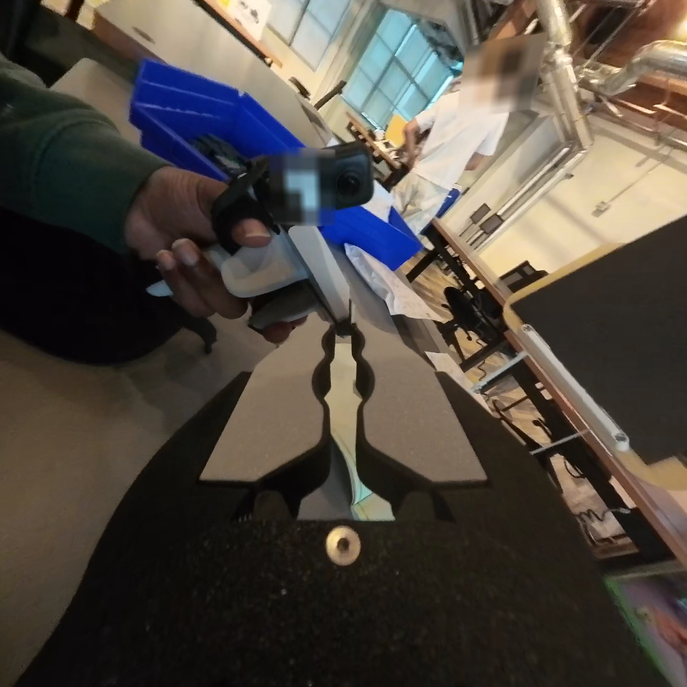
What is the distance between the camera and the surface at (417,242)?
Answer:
74 cm
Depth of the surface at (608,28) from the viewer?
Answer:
317 cm
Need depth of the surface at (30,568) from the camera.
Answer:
14 cm
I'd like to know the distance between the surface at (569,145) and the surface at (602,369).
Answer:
552 cm
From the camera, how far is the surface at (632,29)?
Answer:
306 cm
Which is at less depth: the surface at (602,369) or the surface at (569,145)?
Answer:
the surface at (602,369)
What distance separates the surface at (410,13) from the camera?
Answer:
456 cm
